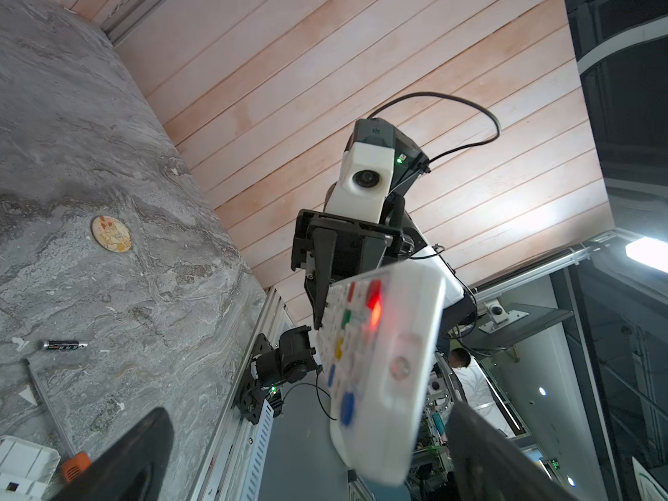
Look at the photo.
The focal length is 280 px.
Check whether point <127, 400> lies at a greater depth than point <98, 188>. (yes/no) No
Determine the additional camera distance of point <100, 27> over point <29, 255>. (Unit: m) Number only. 0.330
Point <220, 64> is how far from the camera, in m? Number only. 0.689
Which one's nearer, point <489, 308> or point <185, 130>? point <185, 130>
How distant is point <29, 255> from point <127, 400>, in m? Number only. 0.192
